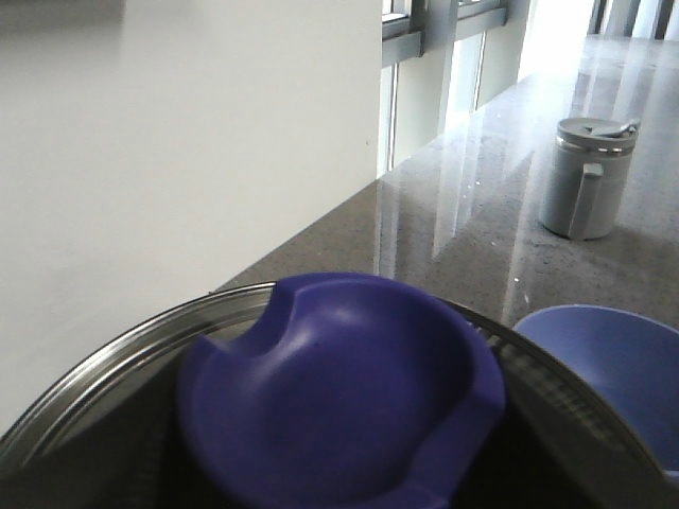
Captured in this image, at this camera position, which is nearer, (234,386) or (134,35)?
(234,386)

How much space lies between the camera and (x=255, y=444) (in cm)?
8.2

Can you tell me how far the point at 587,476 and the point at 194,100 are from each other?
0.43m

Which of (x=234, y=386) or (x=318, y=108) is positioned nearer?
(x=234, y=386)

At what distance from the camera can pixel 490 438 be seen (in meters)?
0.08

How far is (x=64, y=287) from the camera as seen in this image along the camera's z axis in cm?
38.5

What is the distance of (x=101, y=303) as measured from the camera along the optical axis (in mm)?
416

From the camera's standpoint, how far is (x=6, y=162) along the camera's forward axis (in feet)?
1.07

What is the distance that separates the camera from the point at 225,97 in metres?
0.47

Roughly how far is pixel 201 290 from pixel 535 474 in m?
0.47

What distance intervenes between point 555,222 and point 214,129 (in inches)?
16.51

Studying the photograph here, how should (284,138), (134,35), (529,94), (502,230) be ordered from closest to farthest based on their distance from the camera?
(134,35) → (284,138) → (502,230) → (529,94)

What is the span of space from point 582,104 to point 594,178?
693 mm

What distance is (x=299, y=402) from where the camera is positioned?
9.0 cm

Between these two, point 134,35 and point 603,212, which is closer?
point 134,35

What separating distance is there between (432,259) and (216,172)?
0.861ft

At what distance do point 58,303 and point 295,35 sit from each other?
0.33 m

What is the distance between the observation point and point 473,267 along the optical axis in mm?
585

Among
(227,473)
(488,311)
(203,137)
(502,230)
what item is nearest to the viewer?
(227,473)

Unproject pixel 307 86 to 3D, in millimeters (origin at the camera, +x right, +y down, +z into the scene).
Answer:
(-36, -160, 571)

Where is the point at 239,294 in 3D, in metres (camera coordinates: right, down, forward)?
(-0.037, 0.022, 0.192)

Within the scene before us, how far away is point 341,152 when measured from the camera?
676mm

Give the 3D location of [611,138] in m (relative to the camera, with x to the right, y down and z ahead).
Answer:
(0.303, -0.106, 0.589)
